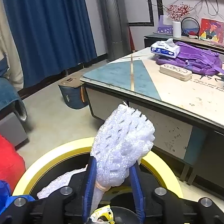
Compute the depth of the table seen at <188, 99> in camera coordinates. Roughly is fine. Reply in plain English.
49cm, roughly.

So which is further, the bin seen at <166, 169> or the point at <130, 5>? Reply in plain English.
I think the point at <130, 5>.

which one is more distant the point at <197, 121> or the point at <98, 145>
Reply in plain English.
The point at <197, 121> is farther.

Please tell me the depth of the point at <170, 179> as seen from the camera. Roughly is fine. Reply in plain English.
Around 19cm.

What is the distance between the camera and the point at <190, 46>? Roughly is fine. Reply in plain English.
It's about 80cm away.

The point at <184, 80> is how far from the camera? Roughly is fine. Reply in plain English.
Somewhere near 60cm.

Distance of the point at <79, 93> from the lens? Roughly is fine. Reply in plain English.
Maybe 126cm.

